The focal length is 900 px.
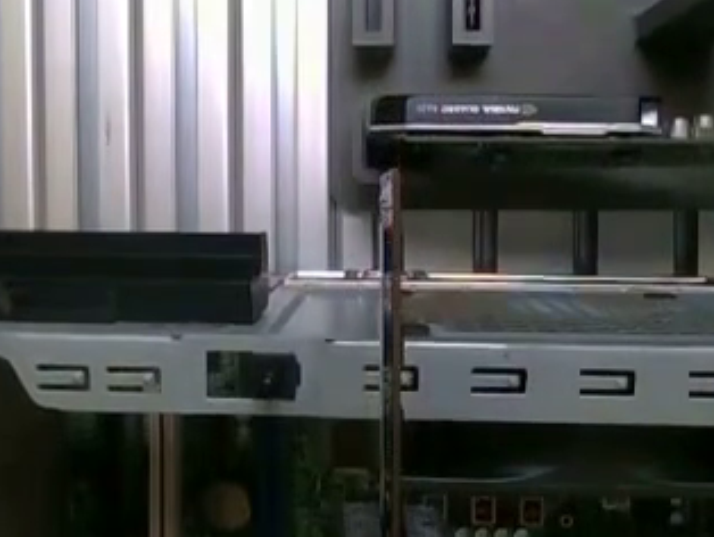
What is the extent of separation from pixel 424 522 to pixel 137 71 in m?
0.25

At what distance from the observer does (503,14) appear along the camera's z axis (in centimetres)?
34.2

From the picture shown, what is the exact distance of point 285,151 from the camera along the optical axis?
35.1 cm

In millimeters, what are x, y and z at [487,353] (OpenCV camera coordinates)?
(27, 17, 185)

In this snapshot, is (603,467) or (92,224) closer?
(603,467)

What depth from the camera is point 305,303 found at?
256mm

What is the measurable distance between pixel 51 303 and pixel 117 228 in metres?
0.15

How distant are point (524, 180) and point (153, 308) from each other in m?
0.19

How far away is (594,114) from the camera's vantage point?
274 millimetres

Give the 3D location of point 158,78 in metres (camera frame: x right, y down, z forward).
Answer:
(-0.078, -0.075, 0.350)

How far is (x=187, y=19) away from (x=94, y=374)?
0.662 ft

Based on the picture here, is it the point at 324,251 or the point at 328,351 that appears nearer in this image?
the point at 328,351

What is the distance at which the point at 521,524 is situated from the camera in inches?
13.64

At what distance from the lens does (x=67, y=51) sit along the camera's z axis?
35.0 centimetres

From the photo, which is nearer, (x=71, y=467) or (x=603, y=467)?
(x=603, y=467)

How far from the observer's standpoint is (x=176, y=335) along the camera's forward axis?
0.19 metres

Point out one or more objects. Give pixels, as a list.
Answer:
- ram [387, 360]

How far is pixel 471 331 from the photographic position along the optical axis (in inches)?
8.11
